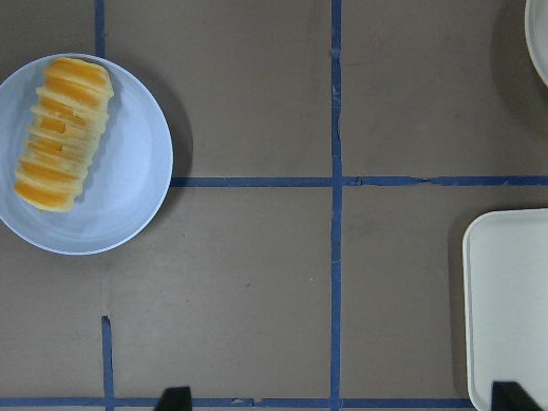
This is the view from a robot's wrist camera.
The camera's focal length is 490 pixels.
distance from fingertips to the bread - 42cm.
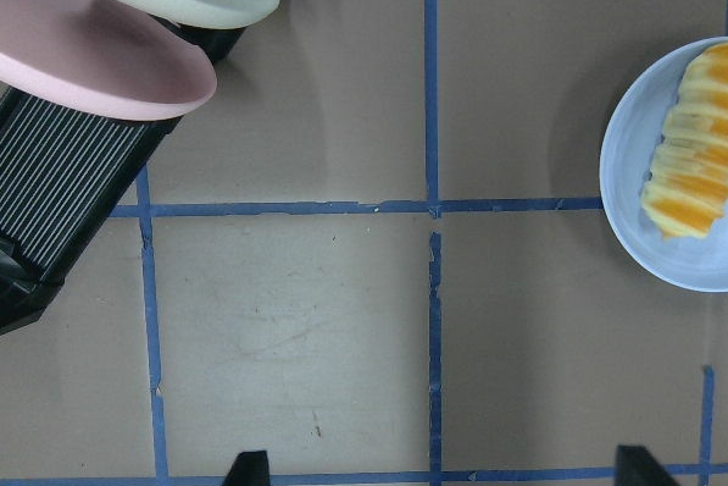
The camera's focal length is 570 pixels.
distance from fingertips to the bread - 38cm.
